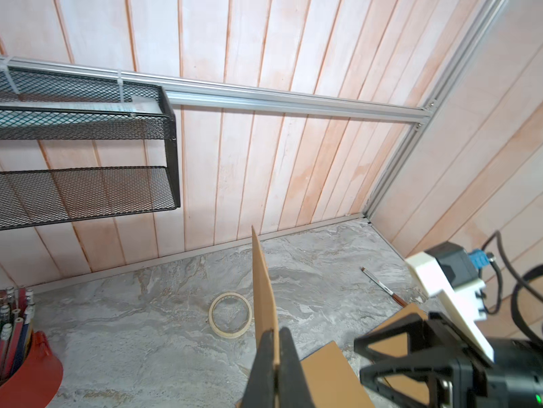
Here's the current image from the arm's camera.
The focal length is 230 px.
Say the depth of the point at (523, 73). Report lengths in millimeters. 527 millimeters.
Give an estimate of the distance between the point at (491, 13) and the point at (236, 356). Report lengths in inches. 36.5 inches.
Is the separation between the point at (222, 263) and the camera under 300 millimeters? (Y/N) N.
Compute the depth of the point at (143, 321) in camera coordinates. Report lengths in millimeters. 447 millimeters.
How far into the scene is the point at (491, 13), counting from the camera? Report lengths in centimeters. 54.3 centimeters.
